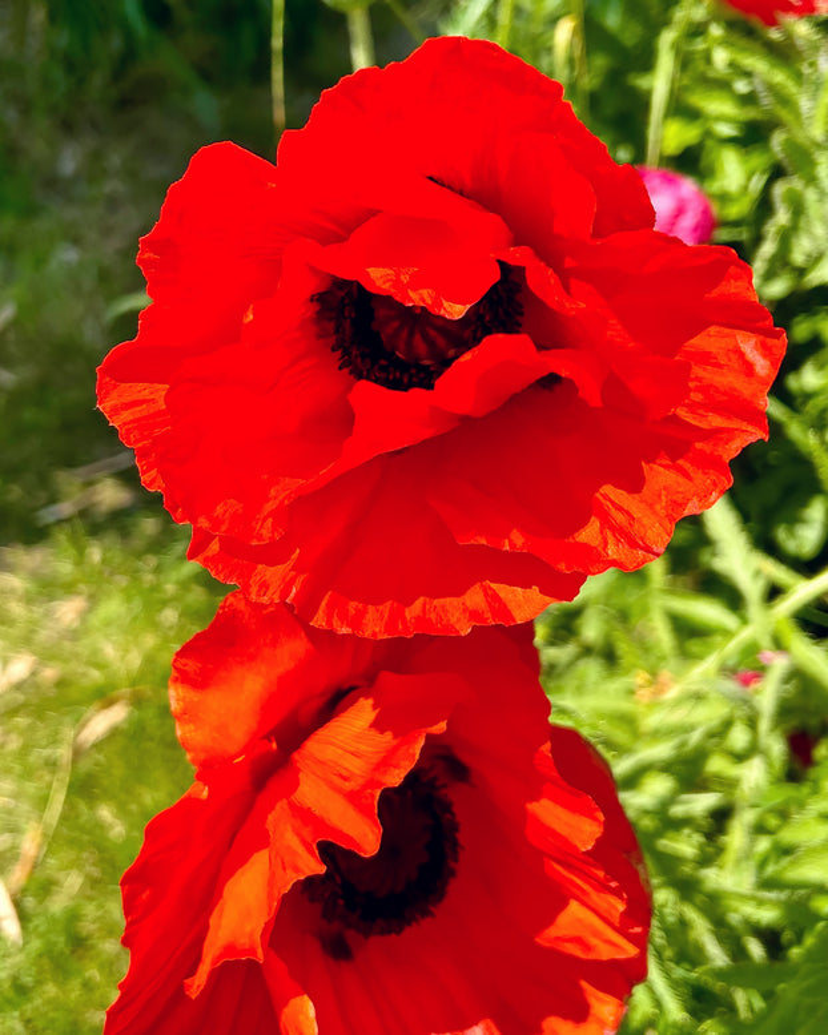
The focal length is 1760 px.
- real distance the point at [385, 515] to the flower center disc at pixel [410, 330]: 0.040 metres
- estimated depth of the red poppy flower at pixel [434, 353]: 0.372 metres
- the point at [527, 559] depth value: 0.358 metres
- depth reading for the point at [385, 515]: 0.369 metres
